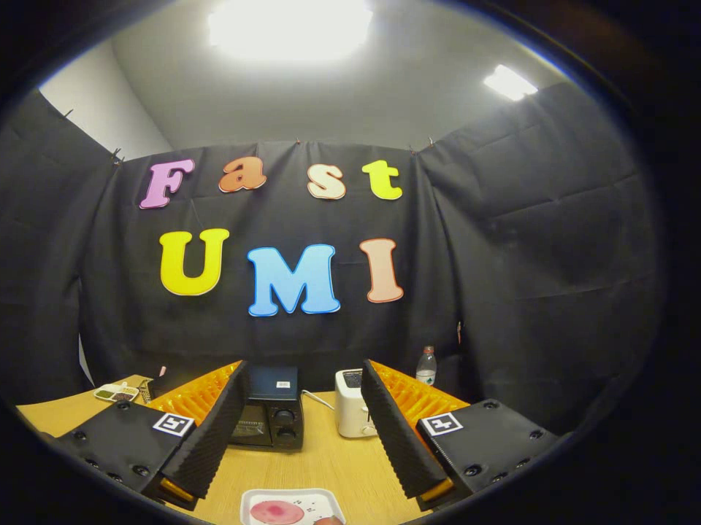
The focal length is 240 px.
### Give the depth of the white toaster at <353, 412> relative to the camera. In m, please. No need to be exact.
0.41 meters.

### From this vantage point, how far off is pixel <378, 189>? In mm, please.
1129 millimeters.

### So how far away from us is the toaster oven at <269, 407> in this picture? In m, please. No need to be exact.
0.34 meters.

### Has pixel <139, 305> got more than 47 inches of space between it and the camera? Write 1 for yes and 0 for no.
0

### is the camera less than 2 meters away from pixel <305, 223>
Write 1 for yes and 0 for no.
1

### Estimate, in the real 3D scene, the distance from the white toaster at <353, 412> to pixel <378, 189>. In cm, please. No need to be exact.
106 centimeters.

